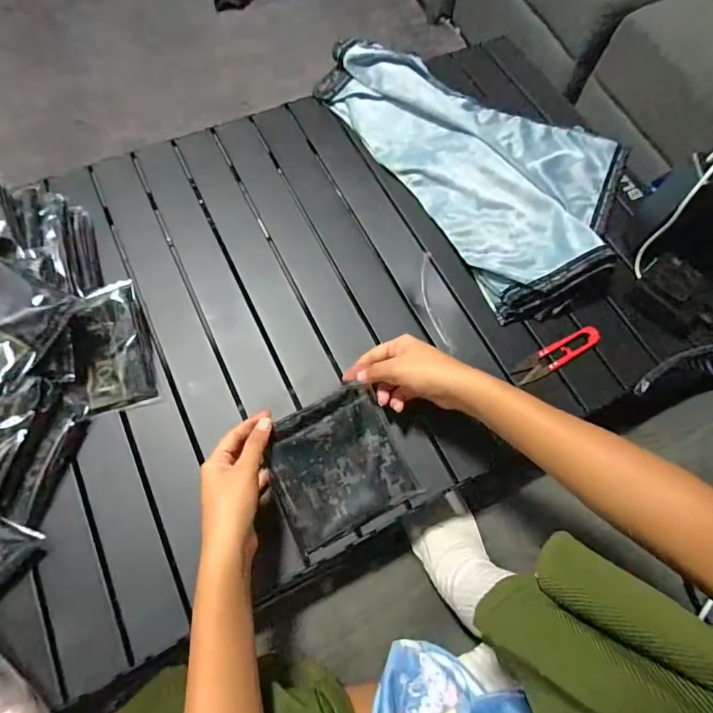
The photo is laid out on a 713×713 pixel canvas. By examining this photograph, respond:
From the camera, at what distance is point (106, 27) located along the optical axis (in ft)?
4.444

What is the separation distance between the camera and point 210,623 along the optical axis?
0.312 meters

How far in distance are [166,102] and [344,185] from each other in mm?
946

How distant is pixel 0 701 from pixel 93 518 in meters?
0.150

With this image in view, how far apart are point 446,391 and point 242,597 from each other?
0.778 ft

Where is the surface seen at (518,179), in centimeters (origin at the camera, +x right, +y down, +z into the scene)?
(21.5, -23.5, 57.9)

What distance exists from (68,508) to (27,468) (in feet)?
0.181

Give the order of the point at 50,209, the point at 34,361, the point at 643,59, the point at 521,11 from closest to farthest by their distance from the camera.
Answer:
the point at 34,361
the point at 50,209
the point at 643,59
the point at 521,11

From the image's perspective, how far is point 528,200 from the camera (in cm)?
56.9

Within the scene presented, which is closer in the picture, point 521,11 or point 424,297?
point 424,297

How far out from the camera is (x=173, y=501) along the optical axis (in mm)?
448

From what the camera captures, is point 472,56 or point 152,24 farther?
point 152,24

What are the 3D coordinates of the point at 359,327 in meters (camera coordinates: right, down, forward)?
(0.004, -0.035, 0.528)

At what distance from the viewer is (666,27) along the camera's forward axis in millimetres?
851

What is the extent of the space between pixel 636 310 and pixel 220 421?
20.30 inches

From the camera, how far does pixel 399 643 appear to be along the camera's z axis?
17.49 inches

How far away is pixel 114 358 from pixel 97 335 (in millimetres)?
32

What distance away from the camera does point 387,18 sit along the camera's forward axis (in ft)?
4.500

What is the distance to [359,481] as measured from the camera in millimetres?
448

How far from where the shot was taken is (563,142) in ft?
2.119

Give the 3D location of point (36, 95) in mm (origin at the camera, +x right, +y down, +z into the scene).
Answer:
(-939, -765, 1281)

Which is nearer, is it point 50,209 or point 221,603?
point 221,603

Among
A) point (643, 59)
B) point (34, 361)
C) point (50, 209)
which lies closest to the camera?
point (34, 361)
